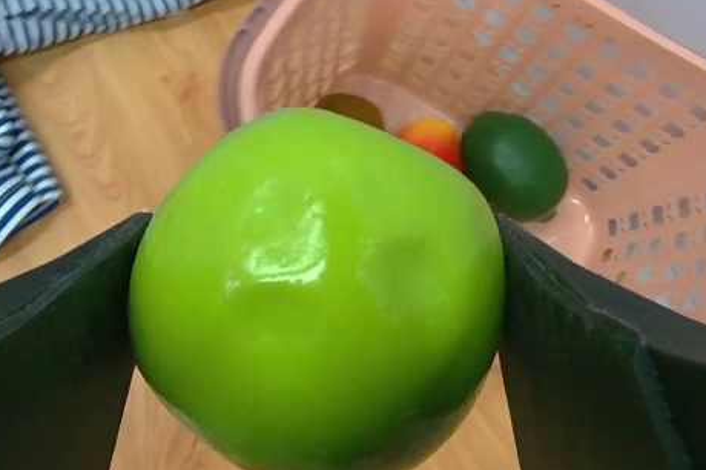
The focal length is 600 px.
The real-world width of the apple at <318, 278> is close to 2.7 in.
